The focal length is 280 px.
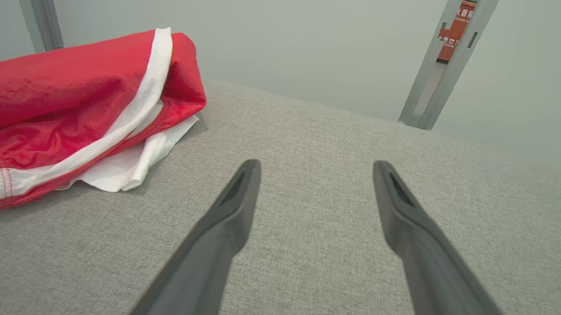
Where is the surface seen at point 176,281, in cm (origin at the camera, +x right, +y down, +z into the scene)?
(-2.2, 2.7, 6.2)

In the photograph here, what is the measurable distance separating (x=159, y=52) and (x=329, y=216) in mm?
225

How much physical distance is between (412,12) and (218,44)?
474 mm

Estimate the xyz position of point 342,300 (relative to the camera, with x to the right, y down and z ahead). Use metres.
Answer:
(0.045, 0.102, 0.195)

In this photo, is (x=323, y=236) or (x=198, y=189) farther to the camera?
(x=198, y=189)

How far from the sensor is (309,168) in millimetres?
300

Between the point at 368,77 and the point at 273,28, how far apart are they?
264mm

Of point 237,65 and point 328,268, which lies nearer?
point 328,268

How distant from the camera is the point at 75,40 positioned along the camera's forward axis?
2.622 feet

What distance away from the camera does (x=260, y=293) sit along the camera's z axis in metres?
0.195

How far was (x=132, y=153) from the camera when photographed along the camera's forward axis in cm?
28.6

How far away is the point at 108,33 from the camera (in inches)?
30.14

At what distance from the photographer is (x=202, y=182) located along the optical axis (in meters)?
0.268

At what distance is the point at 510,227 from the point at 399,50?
19.75 inches

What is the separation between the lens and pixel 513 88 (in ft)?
2.017

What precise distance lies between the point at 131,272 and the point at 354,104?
2.148ft

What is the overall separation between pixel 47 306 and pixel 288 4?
66.0 cm

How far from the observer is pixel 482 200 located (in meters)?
0.290

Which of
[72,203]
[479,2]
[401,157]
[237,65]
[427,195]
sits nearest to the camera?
[72,203]

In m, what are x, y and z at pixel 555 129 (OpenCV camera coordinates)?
(0.723, -0.074, 0.642)

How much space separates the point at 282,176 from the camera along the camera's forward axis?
28.5 cm

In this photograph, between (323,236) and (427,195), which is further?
(427,195)

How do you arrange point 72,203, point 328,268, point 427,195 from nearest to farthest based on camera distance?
1. point 328,268
2. point 72,203
3. point 427,195
